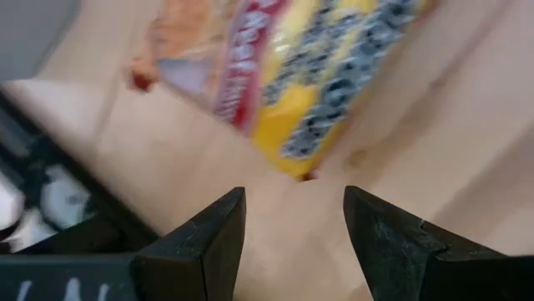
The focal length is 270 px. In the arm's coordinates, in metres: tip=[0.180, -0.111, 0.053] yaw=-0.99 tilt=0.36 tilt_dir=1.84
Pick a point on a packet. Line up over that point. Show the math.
Packet: at (277, 62)
Spot straight below the gripper: (313, 171)
Error right in the image: about -0.014 m
Error up in the image: about 0.055 m
Image right, in the arm's axes = (cos(yaw), sin(yaw)) = (cos(-0.99), sin(-0.99)) = (0.549, -0.836)
Image up, in the arm's axes = (-sin(yaw), cos(yaw)) = (0.836, 0.549)
Move = error right * image right + error up * image up = -0.014 * (0.549, -0.836) + 0.055 * (0.836, 0.549) = (0.038, 0.042) m
Goal = tip + move = (0.180, -0.111) + (0.038, 0.042) = (0.218, -0.069) m
Length of the move = sqrt(0.038^2 + 0.042^2) = 0.057 m
Lined up before the move (within 0.02 m)? 0.057 >= 0.02, so no
